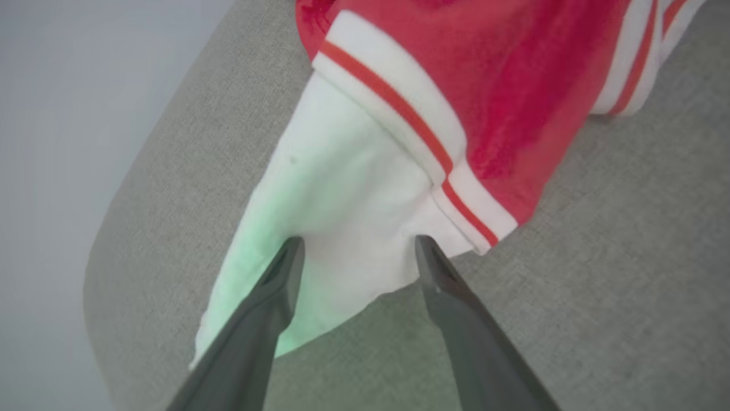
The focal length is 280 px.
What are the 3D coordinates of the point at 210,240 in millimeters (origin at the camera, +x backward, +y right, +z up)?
(-205, -113, -32)

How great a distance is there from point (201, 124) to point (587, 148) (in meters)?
0.26

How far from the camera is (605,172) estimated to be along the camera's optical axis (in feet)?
0.37

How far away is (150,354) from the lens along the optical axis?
0.707ft

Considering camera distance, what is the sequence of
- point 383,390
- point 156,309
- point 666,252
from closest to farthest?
point 666,252 < point 383,390 < point 156,309

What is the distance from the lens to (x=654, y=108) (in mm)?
108

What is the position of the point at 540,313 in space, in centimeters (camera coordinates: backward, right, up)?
(-11.5, 7.4, -4.9)

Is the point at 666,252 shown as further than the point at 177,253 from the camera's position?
No

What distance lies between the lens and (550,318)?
11.3 cm

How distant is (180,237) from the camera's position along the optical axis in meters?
0.22

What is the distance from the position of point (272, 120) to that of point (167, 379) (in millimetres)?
209

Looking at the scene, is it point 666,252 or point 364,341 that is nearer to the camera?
point 666,252

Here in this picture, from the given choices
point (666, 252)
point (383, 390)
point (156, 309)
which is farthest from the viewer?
point (156, 309)

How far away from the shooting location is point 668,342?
9.8 centimetres

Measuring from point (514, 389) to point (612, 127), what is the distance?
11.7cm

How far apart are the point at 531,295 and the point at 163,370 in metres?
0.26

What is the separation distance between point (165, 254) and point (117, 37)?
0.836 feet

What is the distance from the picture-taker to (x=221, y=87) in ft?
0.75

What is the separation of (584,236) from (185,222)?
25.9 cm

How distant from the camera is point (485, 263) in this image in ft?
0.41

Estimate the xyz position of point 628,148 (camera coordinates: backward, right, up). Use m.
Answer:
(-0.110, 0.108, 0.020)

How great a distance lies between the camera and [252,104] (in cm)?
21.1
